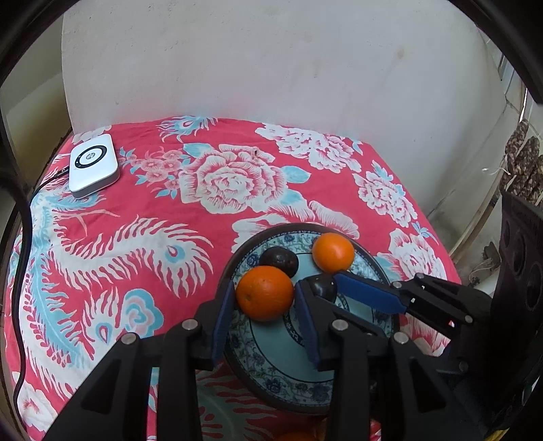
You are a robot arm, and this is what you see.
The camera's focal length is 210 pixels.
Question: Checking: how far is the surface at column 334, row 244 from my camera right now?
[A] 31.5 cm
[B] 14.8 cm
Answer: [B] 14.8 cm

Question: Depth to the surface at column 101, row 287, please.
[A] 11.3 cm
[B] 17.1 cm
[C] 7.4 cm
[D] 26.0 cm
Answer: [A] 11.3 cm

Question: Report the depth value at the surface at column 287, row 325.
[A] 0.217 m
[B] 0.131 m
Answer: [B] 0.131 m

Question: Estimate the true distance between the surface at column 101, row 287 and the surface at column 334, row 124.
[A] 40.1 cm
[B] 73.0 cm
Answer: [A] 40.1 cm

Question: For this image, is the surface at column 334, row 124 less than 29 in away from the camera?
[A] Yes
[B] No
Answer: [A] Yes

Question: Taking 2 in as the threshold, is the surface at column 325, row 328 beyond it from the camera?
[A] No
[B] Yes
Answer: [B] Yes

